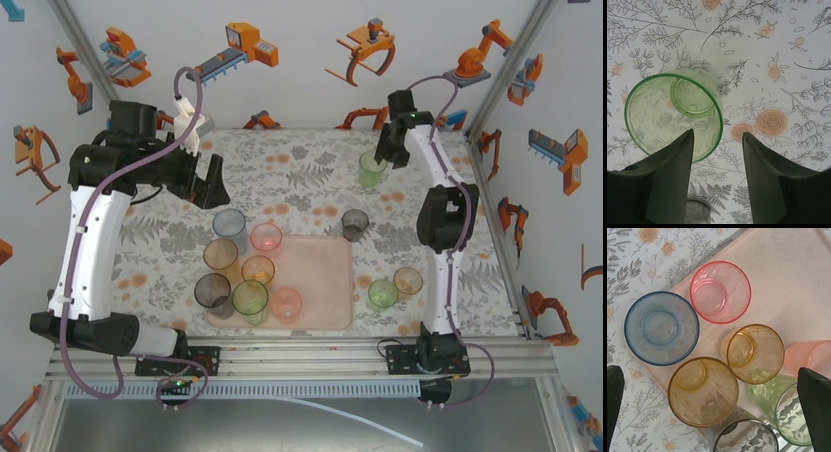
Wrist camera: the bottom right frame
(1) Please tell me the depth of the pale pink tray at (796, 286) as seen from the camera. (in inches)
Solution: Estimated at 19.5 inches.
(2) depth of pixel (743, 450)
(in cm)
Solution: 36.4 centimetres, roughly.
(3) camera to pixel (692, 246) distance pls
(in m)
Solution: Depth: 0.455 metres.
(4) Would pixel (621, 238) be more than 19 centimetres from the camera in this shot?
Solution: yes
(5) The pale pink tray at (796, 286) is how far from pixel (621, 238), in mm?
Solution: It's about 300 millimetres.
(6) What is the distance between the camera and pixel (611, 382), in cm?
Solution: Roughly 13.0 centimetres.
